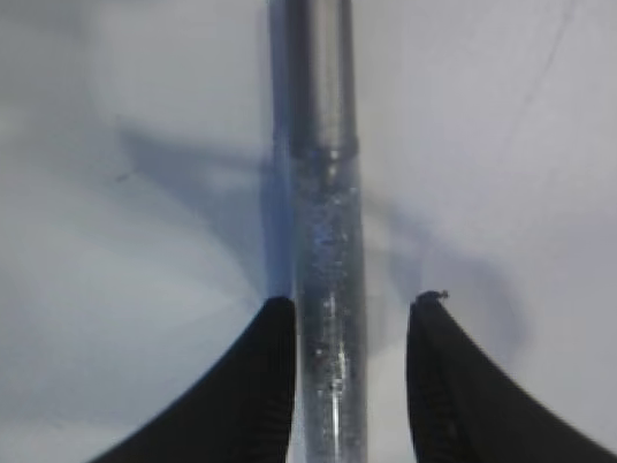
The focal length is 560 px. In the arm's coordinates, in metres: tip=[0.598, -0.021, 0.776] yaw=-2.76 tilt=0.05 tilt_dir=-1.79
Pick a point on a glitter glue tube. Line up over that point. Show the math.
Glitter glue tube: pixel (322, 147)
Spot straight below the gripper: (353, 337)
Offset right in the image ≈ -0.007 m
Offset up in the image ≈ 0.041 m
Image right, in the arm's axes = (cos(yaw), sin(yaw)) = (cos(-2.76), sin(-2.76)) = (-0.928, -0.372)
Image up, in the arm's axes = (-sin(yaw), cos(yaw)) = (0.372, -0.928)
Move = offset right × image right + offset up × image up = -0.007 × (-0.928, -0.372) + 0.041 × (0.372, -0.928) = (0.022, -0.035) m
Goal = tip + move = (0.598, -0.021) + (0.022, -0.035) = (0.620, -0.056) m
Length of the move = √(0.022² + (-0.035)²) = 0.041 m
Lined up before moving (within 0.02 m)? 0.041 ≥ 0.02, so no
